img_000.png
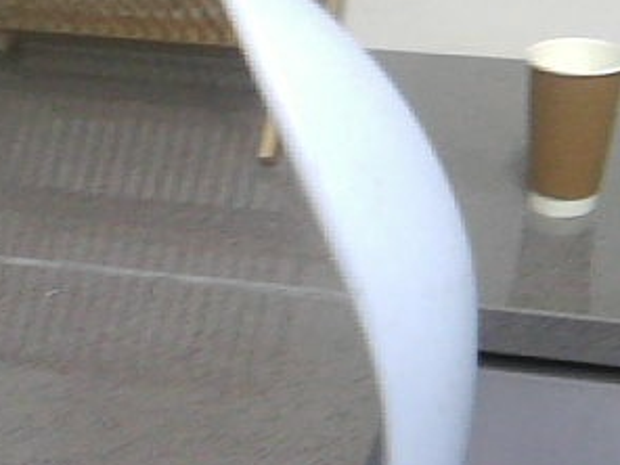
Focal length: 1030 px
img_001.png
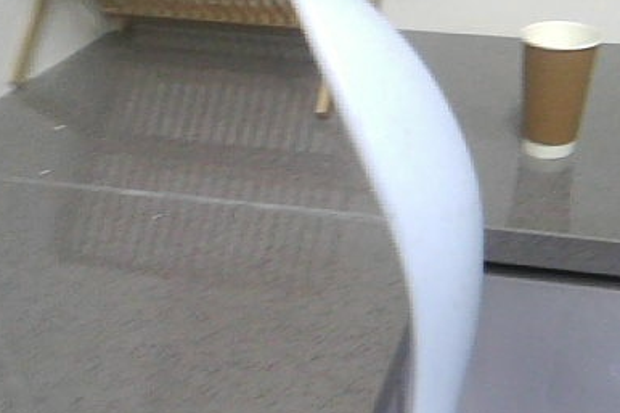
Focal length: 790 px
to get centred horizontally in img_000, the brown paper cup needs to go left.
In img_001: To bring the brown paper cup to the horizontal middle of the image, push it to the left.
